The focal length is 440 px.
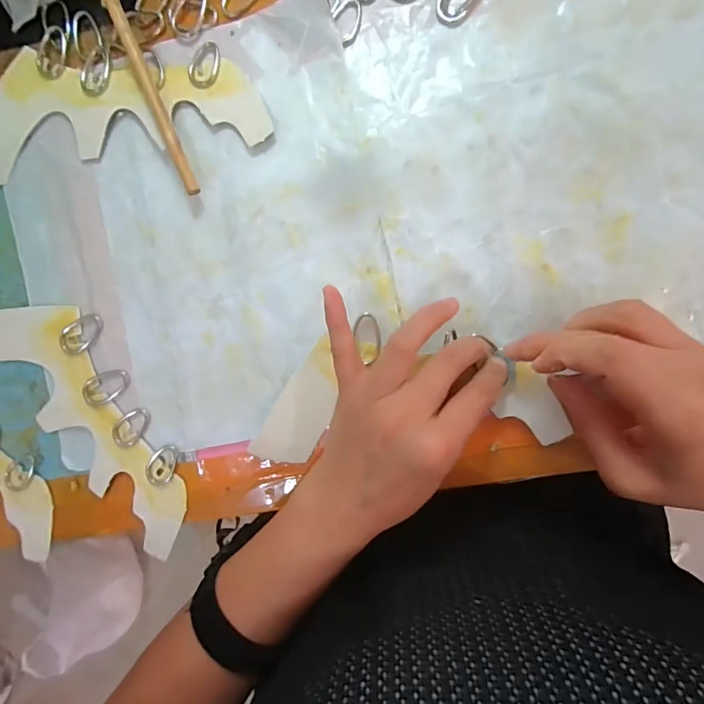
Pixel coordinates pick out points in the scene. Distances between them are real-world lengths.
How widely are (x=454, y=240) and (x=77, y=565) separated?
44.81 inches

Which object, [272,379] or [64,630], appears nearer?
[272,379]

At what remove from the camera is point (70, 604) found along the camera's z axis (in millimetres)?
997

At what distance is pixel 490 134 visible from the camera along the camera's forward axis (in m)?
0.267

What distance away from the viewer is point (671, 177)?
257 millimetres

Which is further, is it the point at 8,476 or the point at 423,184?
the point at 8,476

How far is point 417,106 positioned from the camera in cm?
27.0

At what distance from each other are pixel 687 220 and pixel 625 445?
0.144 meters

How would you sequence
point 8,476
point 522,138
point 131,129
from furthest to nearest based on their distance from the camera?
1. point 8,476
2. point 131,129
3. point 522,138

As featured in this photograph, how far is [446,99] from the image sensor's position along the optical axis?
26.8 cm

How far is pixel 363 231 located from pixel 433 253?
1.85 inches

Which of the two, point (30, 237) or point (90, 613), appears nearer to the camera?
point (30, 237)

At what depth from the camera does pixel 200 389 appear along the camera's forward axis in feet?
1.005

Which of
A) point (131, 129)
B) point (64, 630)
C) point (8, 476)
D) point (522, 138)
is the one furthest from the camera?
point (64, 630)

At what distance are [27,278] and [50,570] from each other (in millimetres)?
934

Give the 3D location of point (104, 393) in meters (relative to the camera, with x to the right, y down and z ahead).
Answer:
(-0.176, 0.029, 0.318)

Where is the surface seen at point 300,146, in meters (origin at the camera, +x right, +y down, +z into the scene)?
(-0.033, -0.132, 0.280)

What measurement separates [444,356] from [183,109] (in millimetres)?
235

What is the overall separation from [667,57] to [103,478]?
44.8 centimetres

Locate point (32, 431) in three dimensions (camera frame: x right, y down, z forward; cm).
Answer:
(-23.6, 5.8, 33.1)

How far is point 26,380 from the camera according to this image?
0.328 meters

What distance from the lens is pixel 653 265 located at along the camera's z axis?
262 millimetres

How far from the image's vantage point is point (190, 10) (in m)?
0.285
